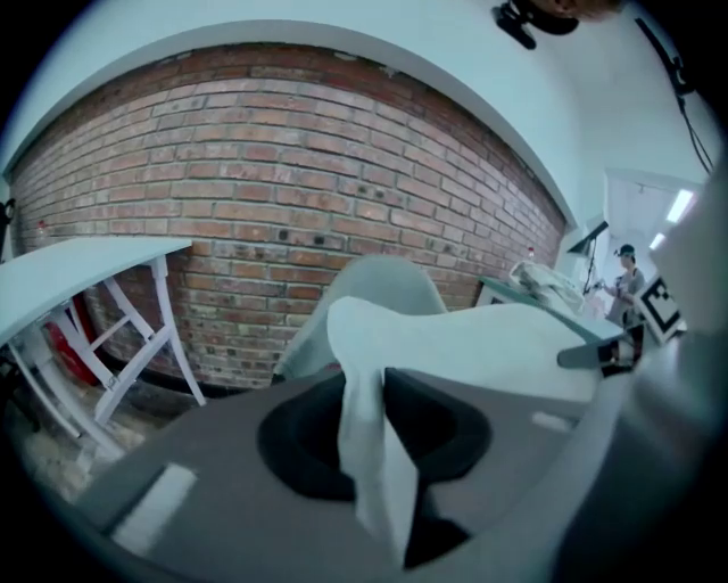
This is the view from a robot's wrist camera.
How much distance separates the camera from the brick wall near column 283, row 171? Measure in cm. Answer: 41.4 centimeters
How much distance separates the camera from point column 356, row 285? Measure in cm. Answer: 40.2 centimeters
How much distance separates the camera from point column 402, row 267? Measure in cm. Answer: 45.2 centimeters
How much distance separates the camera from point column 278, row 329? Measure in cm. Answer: 58.2 centimeters
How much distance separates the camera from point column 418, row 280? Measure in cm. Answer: 46.1 centimeters
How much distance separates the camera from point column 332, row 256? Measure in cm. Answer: 54.8 centimeters
